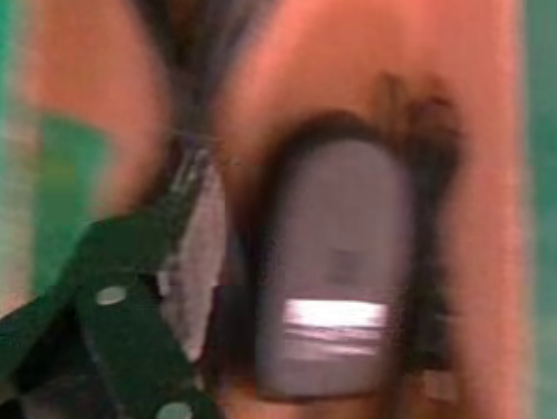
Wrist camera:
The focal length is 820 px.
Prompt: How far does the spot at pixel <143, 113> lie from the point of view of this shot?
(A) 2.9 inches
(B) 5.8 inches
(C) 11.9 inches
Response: (C)

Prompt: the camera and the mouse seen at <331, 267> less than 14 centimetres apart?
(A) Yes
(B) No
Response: (B)

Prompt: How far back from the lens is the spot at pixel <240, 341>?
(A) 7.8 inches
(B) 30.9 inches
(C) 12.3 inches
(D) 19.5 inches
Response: (C)

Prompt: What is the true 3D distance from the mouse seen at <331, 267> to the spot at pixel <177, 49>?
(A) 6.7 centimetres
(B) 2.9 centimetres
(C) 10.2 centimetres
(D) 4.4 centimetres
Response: (C)

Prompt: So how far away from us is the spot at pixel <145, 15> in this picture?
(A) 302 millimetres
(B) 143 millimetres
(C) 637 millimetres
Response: (A)

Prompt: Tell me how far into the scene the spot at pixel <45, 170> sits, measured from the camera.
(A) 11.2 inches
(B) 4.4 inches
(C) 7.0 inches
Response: (A)

